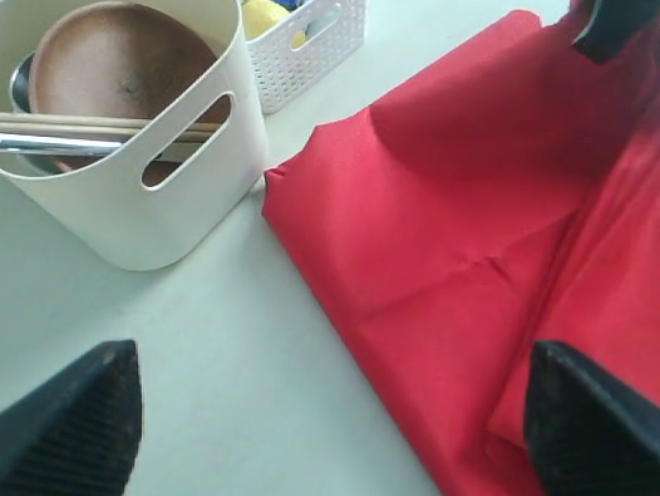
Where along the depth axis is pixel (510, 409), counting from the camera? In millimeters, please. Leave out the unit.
367
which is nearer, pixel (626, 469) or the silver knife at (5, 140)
pixel (626, 469)
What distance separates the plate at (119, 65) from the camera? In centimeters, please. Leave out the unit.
41.0
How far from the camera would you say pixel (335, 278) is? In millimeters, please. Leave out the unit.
407
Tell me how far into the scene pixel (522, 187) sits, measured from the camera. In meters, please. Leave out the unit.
0.446
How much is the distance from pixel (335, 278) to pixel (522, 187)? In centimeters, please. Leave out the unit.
15.5
